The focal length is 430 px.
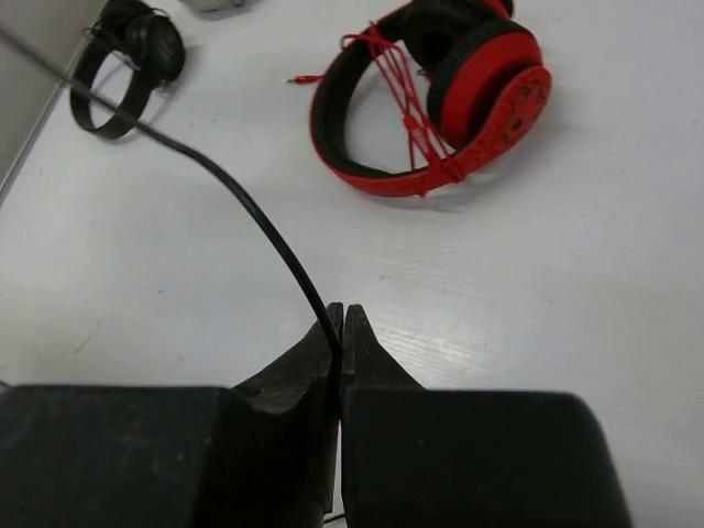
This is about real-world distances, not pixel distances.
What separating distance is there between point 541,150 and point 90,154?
1.708 ft

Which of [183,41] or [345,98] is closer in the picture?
[345,98]

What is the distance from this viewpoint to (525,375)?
0.278 metres

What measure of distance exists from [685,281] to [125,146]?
564 mm

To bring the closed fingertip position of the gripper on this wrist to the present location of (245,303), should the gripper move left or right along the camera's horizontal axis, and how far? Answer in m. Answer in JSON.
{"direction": "left", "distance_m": 0.095}

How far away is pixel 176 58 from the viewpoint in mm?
509

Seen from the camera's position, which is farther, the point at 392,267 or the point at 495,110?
the point at 392,267

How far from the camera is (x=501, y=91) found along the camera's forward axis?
0.274 meters

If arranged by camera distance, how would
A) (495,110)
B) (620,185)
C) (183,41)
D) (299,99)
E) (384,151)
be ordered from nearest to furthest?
(495,110) → (620,185) → (384,151) → (299,99) → (183,41)

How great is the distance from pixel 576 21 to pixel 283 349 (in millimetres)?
361

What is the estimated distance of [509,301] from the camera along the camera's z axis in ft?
0.974

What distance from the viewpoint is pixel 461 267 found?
1.040 feet

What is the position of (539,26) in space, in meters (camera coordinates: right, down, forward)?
(0.152, -0.199, 0.364)

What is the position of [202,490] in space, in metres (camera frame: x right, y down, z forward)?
(-0.011, 0.016, 0.030)

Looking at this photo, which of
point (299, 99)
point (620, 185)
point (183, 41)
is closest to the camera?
point (620, 185)

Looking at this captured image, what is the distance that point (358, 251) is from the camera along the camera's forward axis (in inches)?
13.88

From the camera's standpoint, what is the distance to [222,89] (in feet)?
1.589

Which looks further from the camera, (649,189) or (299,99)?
(299,99)

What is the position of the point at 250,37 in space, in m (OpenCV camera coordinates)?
(-0.130, -0.260, 0.499)

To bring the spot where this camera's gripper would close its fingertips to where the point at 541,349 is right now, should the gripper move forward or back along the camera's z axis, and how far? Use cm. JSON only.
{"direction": "forward", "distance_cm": 13.1}

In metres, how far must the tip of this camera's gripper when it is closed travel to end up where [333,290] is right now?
0.200

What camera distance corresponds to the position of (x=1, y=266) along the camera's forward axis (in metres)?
0.520

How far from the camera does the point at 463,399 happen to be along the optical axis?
0.033 m

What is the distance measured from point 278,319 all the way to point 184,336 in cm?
9.7

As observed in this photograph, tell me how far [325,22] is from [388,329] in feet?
1.127

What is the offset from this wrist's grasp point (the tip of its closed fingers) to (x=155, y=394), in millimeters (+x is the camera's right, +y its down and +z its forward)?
(-10, -9, -116)

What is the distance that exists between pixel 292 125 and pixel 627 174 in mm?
294
